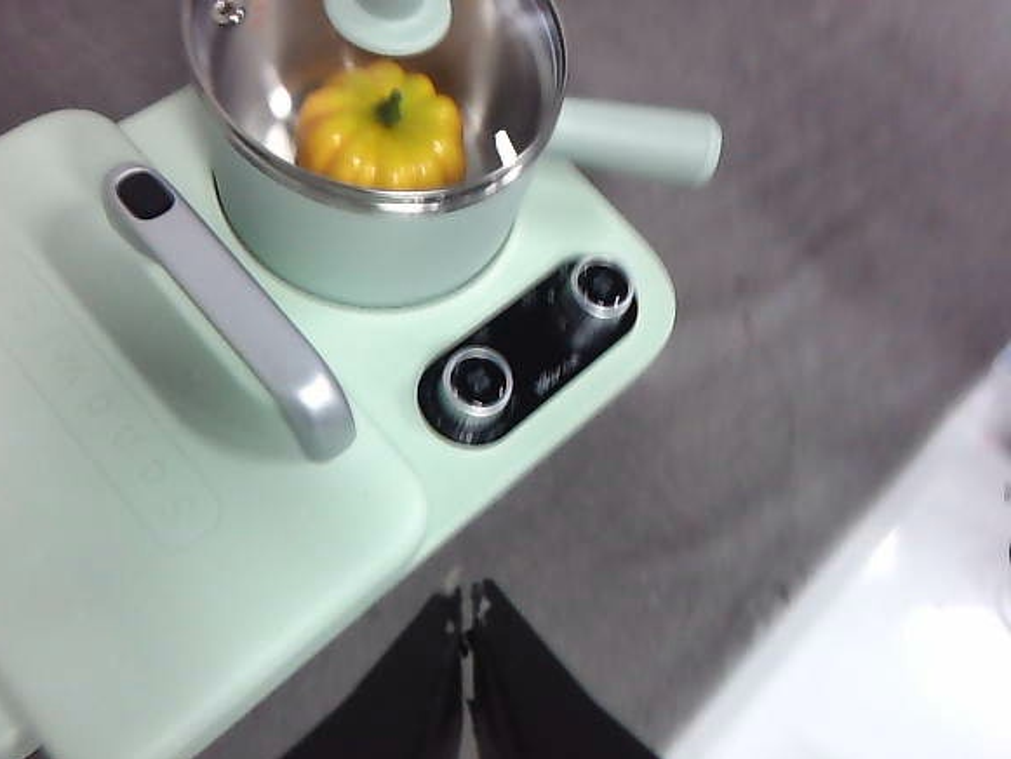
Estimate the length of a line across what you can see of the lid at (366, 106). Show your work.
True span ≈ 14.0 cm
Opposite edges: (207, 106), (559, 106)
Apparent span = 559 - 207 = 352 px
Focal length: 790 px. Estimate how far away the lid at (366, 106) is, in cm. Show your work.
Distance from the camera = focal length * true span / apparent span = 790 * 14.0 / 352 = 31.4 cm
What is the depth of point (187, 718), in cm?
28.4
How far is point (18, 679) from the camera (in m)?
0.280
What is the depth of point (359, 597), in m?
0.314
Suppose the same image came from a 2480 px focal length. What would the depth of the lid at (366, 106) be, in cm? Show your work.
Distance from the camera = focal length * true span / apparent span = 2480 * 14.0 / 352 = 98.6 cm
